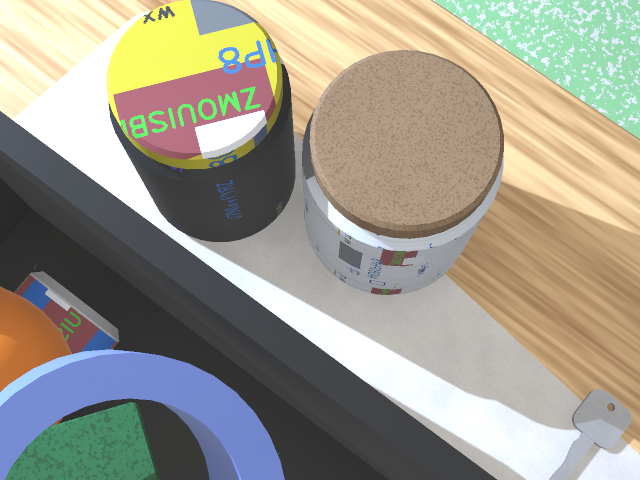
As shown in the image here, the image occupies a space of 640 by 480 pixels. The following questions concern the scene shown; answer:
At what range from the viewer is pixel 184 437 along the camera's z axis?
1.441ft

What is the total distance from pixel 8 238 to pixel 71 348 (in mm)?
94

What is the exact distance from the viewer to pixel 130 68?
364 mm

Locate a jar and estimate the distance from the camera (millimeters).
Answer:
(205,117), 359 millimeters

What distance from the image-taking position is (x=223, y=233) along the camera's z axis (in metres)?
0.447

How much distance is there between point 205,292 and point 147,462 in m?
0.079

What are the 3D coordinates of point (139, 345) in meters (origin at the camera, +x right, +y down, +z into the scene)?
(-0.091, 0.053, 0.451)

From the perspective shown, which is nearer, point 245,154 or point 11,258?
point 245,154

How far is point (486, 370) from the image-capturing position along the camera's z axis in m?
0.452

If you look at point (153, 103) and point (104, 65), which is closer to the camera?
point (153, 103)

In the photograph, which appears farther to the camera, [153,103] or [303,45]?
[303,45]

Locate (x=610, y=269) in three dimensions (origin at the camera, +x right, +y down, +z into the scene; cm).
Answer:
(15.2, 1.5, 46.7)

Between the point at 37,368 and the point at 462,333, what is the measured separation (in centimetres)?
23.0

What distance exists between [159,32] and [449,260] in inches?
6.61

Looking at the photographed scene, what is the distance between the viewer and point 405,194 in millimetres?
357

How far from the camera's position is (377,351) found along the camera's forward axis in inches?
17.88

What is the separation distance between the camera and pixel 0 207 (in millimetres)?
441

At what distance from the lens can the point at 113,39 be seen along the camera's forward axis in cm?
50.1
